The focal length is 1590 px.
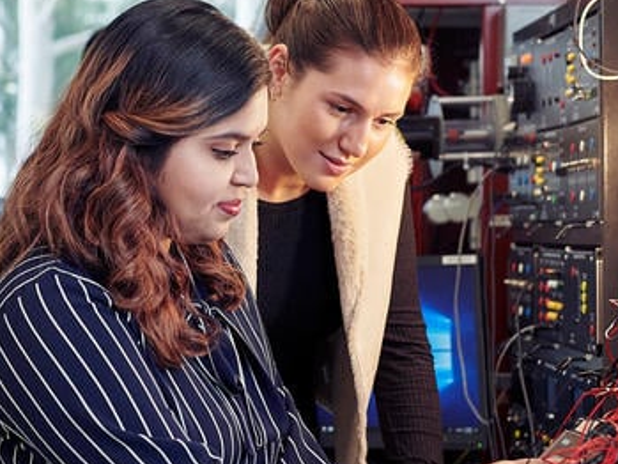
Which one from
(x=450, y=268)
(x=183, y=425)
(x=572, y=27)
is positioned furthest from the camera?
(x=450, y=268)

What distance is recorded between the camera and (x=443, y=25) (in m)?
4.11

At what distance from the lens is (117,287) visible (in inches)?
57.9

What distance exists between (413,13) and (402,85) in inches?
76.5

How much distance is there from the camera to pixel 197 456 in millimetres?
1435

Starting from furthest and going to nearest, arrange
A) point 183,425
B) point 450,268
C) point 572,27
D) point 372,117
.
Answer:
point 450,268, point 572,27, point 372,117, point 183,425

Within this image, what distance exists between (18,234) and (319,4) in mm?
720

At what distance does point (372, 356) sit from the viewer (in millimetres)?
2256

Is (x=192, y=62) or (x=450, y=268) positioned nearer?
(x=192, y=62)

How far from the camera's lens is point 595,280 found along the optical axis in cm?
280

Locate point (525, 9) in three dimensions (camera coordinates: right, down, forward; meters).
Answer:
(0.53, -0.55, 3.94)

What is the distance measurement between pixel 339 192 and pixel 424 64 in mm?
217

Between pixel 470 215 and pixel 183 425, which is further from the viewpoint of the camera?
pixel 470 215

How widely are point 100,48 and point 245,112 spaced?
0.51 feet

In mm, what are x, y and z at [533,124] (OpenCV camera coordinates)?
(453, -217, 3258)

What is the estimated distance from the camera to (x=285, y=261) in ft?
7.46

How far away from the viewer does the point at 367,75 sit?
2046 mm

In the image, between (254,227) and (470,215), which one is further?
(470,215)

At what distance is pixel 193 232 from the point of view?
155 cm

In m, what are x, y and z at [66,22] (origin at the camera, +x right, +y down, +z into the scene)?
(-1.36, -1.18, 8.82)

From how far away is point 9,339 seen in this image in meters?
1.42

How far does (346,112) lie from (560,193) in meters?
1.06

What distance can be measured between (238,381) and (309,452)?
0.19 metres
